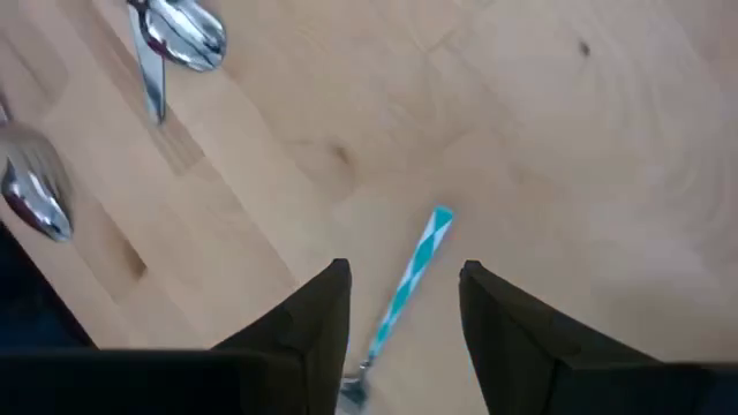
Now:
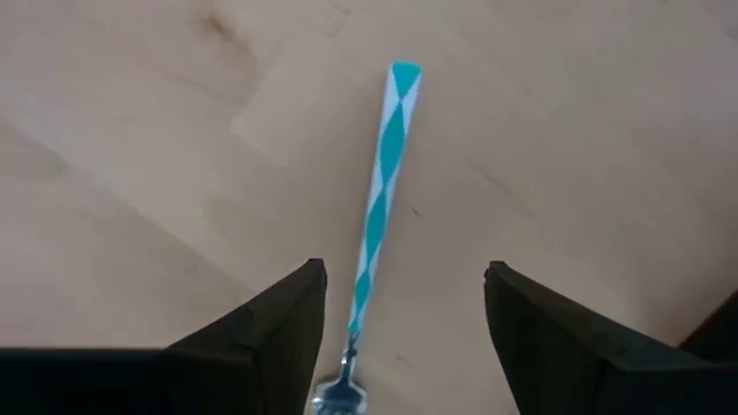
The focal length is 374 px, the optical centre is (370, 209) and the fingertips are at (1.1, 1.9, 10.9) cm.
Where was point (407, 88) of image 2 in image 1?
[440, 226]
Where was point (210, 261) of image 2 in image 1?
[300, 281]
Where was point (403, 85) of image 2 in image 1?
[438, 224]
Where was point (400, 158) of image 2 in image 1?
[427, 263]
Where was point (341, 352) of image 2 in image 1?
[361, 361]
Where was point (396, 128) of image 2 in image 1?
[427, 247]
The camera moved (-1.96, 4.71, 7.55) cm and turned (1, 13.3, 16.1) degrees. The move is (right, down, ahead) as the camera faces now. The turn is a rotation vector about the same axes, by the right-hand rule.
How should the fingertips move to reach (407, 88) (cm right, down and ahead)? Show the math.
Match in image 1: (440, 226)
Lens distortion: small
Without the rotation = (440, 226) rotated by (-1, -13.3, -16.1) degrees = (356, 224)
Disparity in y = 224 − 88 = 136 px
Pixels from centre = 224 − 209 = 15 px
Depth = (focal length × move down − pixels from centre × move ahead) ÷ disparity = (374 × 4.71 − 15 × 7.55) ÷ 136 = (1761.54 − 113.25) ÷ 136 = 1648.29 ÷ 136 = 12.1 cm
Right of the camera = (x − centre x) × depth ÷ focal length = (407 − 370) × 12.1 ÷ 374 = 1.2 cm
Down from the camera = (y − centre y) × depth ÷ focal length = (88 − 209) × 12.1 ÷ 374 = -3.9 cm
From the fingertips = (right, down, depth) − fingertips = (1.2, -3.9, 12.1) − (1.1, 1.9, 10.9) = (0.1, -5.8, 1.2) cm
Between the fingers? no
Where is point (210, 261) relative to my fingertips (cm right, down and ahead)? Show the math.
Match in image 1: (300, 281)
Lens distortion: small
Without the rotation = (300, 281) rotated by (-1, -13.3, -16.1) degrees = (231, 323)
Disparity in y = 323 − 261 = 62 px
Pixels from centre = 323 − 209 = 114 px
Depth = (focal length × move down − pixels from centre × move ahead) ÷ disparity = (374 × 4.71 − 114 × 7.55) ÷ 62 = (1761.54 − 860.7) ÷ 62 = 900.84 ÷ 62 = 14.5 cm
Right of the camera = (x − centre x) × depth ÷ focal length = (210 − 370) × 14.5 ÷ 374 = -6.2 cm
Down from the camera = (y − centre y) × depth ÷ focal length = (261 − 209) × 14.5 ÷ 374 = 2.0 cm
From the fingertips = (right, down, depth) − fingertips = (-6.2, 2.0, 14.5) − (1.1, 1.9, 10.9) = (-7.3, 0.1, 3.6) cm
Between the fingers? no
